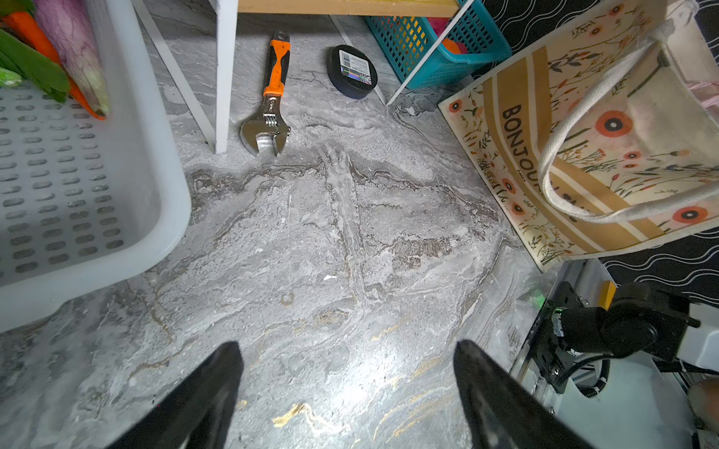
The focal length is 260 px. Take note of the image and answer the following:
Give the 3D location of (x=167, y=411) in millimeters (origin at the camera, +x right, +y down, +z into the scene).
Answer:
(-47, 43, 64)

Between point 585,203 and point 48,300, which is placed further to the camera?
point 585,203

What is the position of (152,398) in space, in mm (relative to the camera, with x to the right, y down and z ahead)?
(-154, 120, 192)

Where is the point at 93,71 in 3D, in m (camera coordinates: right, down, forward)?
(-0.208, -0.112, 0.187)

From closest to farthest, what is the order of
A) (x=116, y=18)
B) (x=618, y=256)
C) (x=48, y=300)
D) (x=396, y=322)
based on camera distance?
(x=48, y=300) → (x=116, y=18) → (x=396, y=322) → (x=618, y=256)

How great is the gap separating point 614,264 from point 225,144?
0.842 m

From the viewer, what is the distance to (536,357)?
0.410 meters

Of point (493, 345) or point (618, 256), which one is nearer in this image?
point (493, 345)

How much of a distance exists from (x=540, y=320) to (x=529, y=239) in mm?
137

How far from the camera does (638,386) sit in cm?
53.4

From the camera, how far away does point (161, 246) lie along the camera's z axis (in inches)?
5.30

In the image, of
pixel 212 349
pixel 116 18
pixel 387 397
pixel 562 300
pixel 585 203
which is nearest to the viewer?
pixel 116 18

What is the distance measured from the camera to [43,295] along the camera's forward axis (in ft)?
0.357

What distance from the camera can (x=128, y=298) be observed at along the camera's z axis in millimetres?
200

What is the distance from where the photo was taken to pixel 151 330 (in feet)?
0.661

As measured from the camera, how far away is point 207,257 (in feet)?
0.774

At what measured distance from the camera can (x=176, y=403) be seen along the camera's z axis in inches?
2.62

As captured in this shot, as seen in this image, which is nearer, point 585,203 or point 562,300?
point 585,203

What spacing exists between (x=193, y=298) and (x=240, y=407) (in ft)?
0.305

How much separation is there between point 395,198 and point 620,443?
52.1 cm

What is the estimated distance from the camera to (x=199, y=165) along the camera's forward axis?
0.836ft

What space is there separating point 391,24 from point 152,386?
0.545m

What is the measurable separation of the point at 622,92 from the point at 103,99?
588 millimetres
